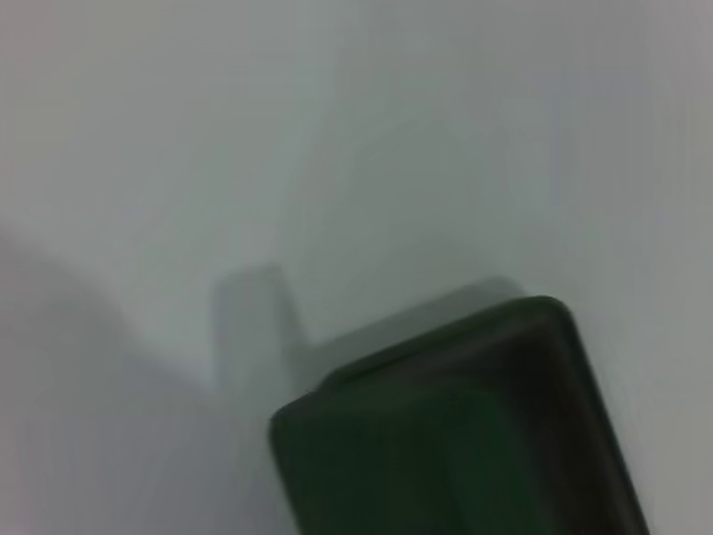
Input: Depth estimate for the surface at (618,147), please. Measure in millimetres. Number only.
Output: 278
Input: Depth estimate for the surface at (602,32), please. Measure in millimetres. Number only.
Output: 275
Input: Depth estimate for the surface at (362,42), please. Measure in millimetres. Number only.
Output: 260
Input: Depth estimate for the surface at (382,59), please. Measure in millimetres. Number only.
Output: 261
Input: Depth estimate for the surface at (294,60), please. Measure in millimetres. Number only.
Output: 257
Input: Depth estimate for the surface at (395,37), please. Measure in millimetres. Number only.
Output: 261
